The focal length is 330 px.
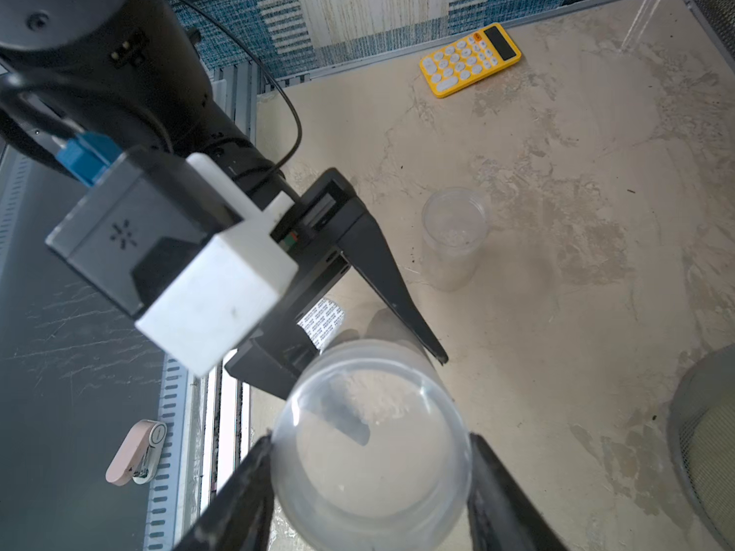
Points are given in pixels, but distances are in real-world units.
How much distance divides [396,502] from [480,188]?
437 mm

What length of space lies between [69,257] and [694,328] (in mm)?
516

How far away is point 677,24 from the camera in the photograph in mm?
496

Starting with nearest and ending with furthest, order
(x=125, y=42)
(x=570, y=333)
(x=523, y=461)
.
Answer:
(x=125, y=42), (x=523, y=461), (x=570, y=333)

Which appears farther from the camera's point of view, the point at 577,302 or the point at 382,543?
the point at 577,302

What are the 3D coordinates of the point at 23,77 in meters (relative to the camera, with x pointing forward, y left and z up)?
(0.106, 0.110, 0.059)

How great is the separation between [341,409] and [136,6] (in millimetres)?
131

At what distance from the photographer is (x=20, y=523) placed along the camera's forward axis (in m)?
0.424

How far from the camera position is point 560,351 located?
1.239ft

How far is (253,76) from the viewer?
0.628 metres

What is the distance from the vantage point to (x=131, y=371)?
0.465 meters

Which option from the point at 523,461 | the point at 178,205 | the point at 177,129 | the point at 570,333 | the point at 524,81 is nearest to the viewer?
the point at 178,205

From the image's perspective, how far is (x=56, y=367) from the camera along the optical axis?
0.489 meters

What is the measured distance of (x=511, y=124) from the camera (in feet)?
1.603

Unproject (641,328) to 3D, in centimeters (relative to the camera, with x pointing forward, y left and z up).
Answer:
(37.1, -30.7, -5.6)

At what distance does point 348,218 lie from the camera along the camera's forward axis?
0.496ft

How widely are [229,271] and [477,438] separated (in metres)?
0.078

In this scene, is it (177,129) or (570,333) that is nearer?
(177,129)

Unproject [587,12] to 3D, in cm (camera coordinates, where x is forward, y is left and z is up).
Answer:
(53.3, -35.7, 39.7)

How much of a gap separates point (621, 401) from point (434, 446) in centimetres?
37.2

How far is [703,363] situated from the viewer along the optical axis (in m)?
0.349

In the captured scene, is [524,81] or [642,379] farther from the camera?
[524,81]

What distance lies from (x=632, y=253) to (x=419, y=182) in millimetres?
278
